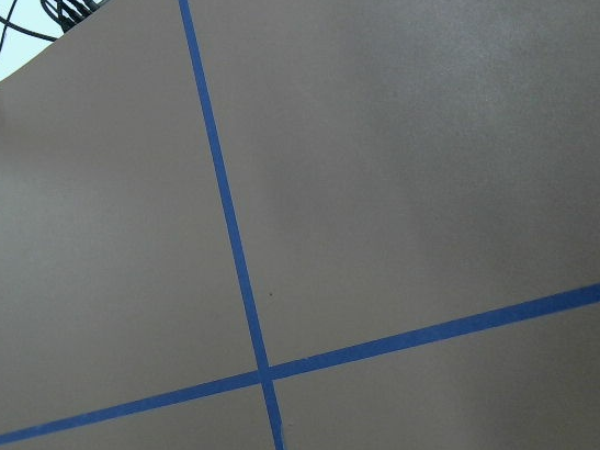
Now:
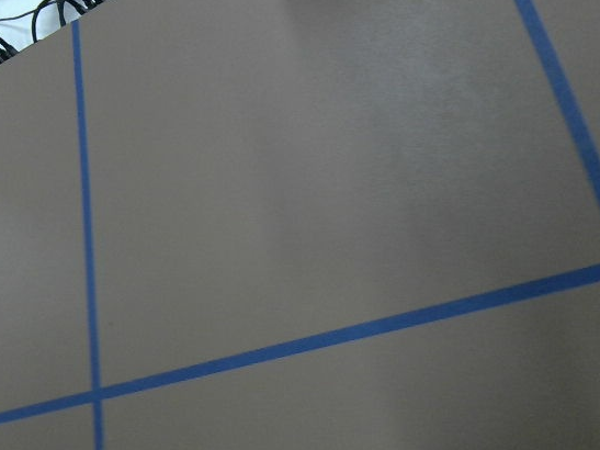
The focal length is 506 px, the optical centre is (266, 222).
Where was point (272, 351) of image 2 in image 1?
[492, 316]
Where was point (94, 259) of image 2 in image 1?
[240, 224]
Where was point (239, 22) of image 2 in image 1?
out of view
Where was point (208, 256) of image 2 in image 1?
[389, 209]
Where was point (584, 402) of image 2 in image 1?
out of view
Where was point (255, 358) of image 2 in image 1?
[469, 325]
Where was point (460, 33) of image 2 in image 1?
out of view
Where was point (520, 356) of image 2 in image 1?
out of view
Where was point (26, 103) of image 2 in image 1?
[129, 56]
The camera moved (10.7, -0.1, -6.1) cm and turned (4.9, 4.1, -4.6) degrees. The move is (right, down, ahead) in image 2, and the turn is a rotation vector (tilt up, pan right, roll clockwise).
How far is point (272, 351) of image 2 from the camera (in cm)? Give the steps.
Same point in image 1: (492, 316)
Lens distortion: small
Corrected for the turn = (492, 316) rotated by (-4.9, -4.1, 4.6) degrees = (444, 375)
Parallax in x = 444 − 272 = 172 px
Pixels from centre = 444 − 266 = 178 px
Depth = (focal length × move right − pixels from centre × move ahead) ÷ parallax = (506 × 10.7 − 178 × (-6.1)) ÷ 172 = (5414.2 − (-1085.8)) ÷ 172 = 6500 ÷ 172 = 37.8 cm
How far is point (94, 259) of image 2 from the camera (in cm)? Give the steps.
Same point in image 1: (240, 224)
Lens distortion: small
Corrected for the turn = (240, 224) rotated by (-4.9, -4.1, 4.6) degrees = (202, 264)
Parallax in x = 202 − 94 = 108 px
Pixels from centre = 202 − 266 = -64 px
Depth = (focal length × move right − pixels from centre × move ahead) ÷ parallax = (506 × 10.7 − (-64) × (-6.1)) ÷ 108 = (5414.2 − 390.4) ÷ 108 = 5023.8 ÷ 108 = 46.5 cm
